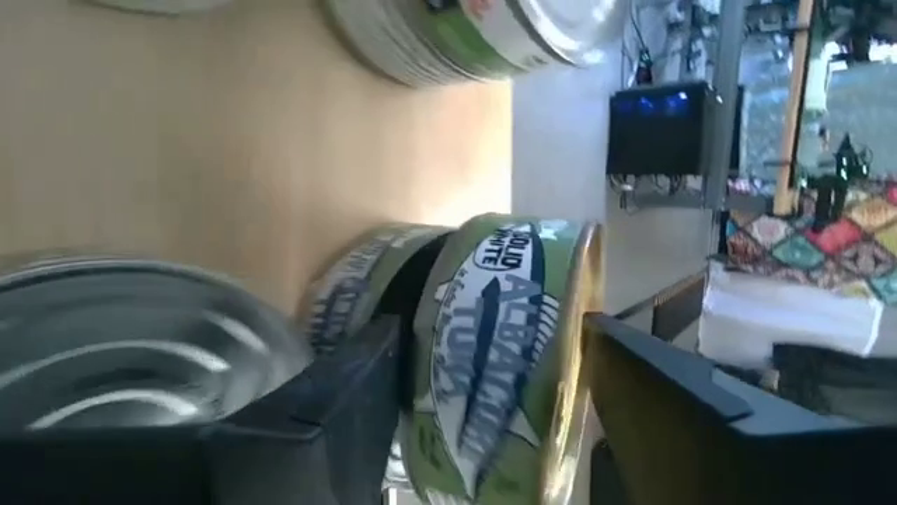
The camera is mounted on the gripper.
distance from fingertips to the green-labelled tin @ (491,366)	21mm
